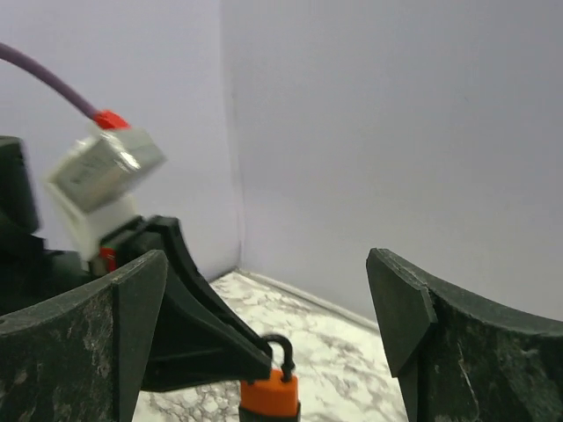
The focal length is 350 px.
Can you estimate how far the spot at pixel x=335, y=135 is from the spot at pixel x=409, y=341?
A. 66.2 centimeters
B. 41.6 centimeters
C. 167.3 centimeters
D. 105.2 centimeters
A. 66.2 centimeters
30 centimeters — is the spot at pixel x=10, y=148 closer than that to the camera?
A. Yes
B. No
A. Yes
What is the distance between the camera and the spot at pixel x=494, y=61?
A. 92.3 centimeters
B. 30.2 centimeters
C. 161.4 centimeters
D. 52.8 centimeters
D. 52.8 centimeters
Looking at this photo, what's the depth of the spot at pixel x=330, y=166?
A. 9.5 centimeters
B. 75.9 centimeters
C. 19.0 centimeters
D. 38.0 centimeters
B. 75.9 centimeters
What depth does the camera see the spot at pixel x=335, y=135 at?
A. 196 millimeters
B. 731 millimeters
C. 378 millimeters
B. 731 millimeters
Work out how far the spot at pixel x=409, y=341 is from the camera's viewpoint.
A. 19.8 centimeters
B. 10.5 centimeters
B. 10.5 centimeters
